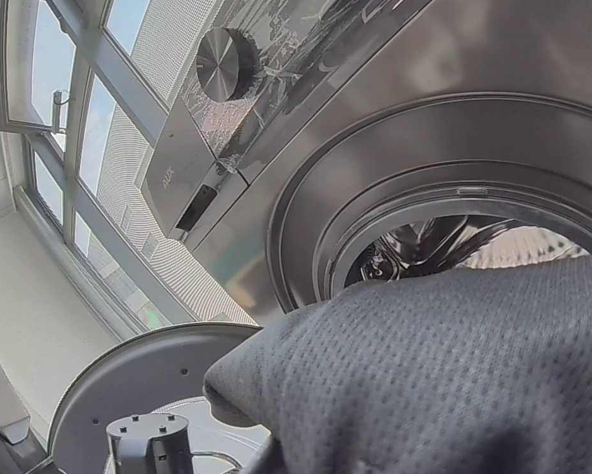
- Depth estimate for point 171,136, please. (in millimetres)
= 347
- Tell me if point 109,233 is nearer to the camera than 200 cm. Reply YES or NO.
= NO.
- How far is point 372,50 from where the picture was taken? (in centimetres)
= 18.4
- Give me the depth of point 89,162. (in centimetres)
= 236.2
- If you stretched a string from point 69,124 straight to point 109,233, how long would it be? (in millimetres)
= 944
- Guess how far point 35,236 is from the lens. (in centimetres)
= 337.2
